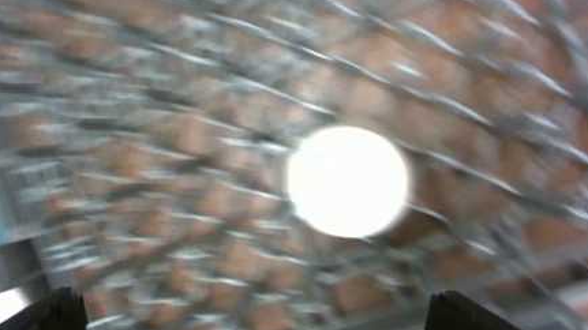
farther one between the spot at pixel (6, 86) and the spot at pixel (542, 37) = the spot at pixel (6, 86)
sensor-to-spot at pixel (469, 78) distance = 31 cm
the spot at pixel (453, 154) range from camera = 32 cm
